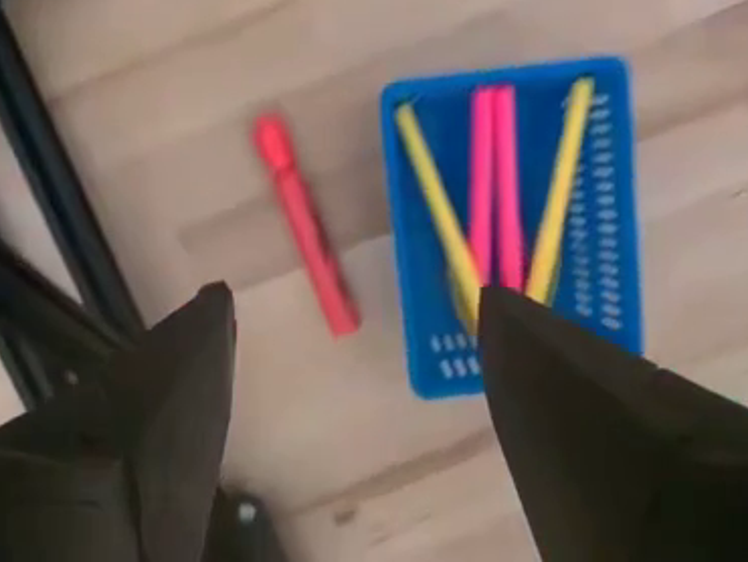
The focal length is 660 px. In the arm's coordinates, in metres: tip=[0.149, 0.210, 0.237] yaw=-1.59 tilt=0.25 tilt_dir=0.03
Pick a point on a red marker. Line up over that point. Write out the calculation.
Red marker: pixel (306, 223)
Going straight down, the gripper lands at: (323, 186)
Offset right in the picture ≈ -0.010 m
Offset up in the picture ≈ -0.018 m
Picture right, in the arm's axes = (cos(yaw), sin(yaw)) = (cos(-1.59), sin(-1.59)) = (-0.019, -1.000)
Picture up, in the arm's axes = (-sin(yaw), cos(yaw)) = (1.000, -0.019)
Move = offset right × picture right + offset up × picture up = -0.010 × (-0.019, -1.000) + (-0.018) × (1.000, -0.019) = (-0.018, 0.010) m
Goal = tip + move = (0.149, 0.210) + (-0.018, 0.010) = (0.131, 0.220) m
Length of the move = √((-0.018)² + 0.010²) = 0.021 m
Lined up already (within 0.02 m)? 0.021 ≥ 0.02, so no
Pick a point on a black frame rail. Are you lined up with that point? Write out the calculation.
Black frame rail: pixel (43, 180)
Going straight down, the gripper lands at: (323, 186)
Offset right in the picture ≈ -0.145 m
Offset up in the picture ≈ 0.003 m
Picture right, in the arm's axes = (cos(yaw), sin(yaw)) = (cos(-1.59), sin(-1.59)) = (-0.019, -1.000)
Picture up, in the arm's axes = (-sin(yaw), cos(yaw)) = (1.000, -0.019)
Move = offset right × picture right + offset up × picture up = -0.145 × (-0.019, -1.000) + 0.003 × (1.000, -0.019) = (0.006, 0.145) m
Goal = tip + move = (0.149, 0.210) + (0.006, 0.145) = (0.155, 0.355) m
Length of the move = √(0.006² + 0.145²) = 0.145 m
Lined up (within 0.02 m)? 0.145 ≥ 0.02, so no
